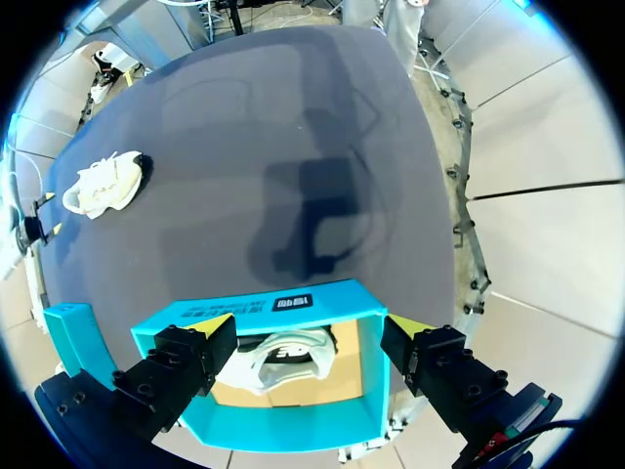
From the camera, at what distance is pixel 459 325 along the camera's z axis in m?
1.20

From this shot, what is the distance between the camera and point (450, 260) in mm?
367

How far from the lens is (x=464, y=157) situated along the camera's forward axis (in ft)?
3.74

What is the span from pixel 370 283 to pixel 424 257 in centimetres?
12.4

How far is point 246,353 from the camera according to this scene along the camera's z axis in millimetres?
250

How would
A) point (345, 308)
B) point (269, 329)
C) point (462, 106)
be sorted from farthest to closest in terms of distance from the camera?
point (462, 106)
point (345, 308)
point (269, 329)

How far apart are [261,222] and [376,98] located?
0.35 meters

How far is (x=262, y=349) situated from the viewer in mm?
257

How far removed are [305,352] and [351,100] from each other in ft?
1.56

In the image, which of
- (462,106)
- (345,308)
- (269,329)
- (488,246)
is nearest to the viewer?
(269,329)

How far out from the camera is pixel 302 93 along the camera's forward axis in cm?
33.8

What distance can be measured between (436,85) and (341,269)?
5.929 feet

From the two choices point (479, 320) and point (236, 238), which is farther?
point (479, 320)

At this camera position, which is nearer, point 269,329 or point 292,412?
point 269,329

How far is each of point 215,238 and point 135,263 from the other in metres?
0.23

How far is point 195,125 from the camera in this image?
12.99 inches

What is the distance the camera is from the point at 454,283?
37.0 cm

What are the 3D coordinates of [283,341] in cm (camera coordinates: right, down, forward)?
(-3.9, 14.5, 26.6)

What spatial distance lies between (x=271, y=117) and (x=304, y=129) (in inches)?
2.66

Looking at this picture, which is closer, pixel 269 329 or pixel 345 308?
pixel 269 329

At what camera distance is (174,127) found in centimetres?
32.7

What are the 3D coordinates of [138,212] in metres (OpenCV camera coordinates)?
(-0.378, -0.058, 0.332)

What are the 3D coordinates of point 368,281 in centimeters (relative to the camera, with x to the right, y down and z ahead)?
(10.4, 7.8, 35.9)
